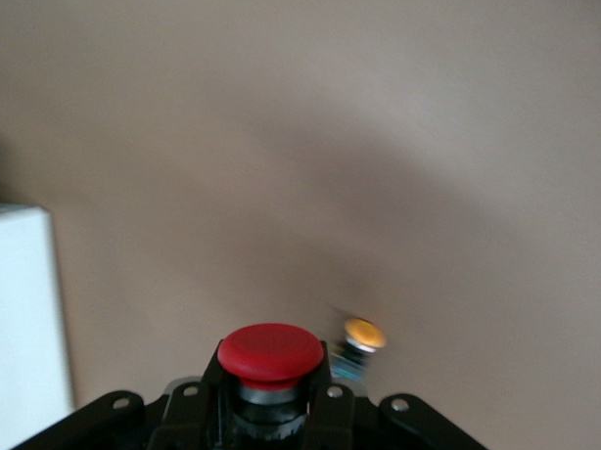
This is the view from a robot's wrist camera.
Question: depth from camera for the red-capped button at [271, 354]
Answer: 13.2 cm from the camera.

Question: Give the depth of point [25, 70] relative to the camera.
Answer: Estimated at 47.0 cm.

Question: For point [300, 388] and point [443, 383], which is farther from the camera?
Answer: The more distant is point [443, 383].

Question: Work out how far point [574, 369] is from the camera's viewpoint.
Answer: Roughly 40.7 cm.

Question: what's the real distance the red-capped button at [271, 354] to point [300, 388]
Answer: approx 1.5 cm

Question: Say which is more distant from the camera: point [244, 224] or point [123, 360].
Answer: Point [123, 360], it's more distant.

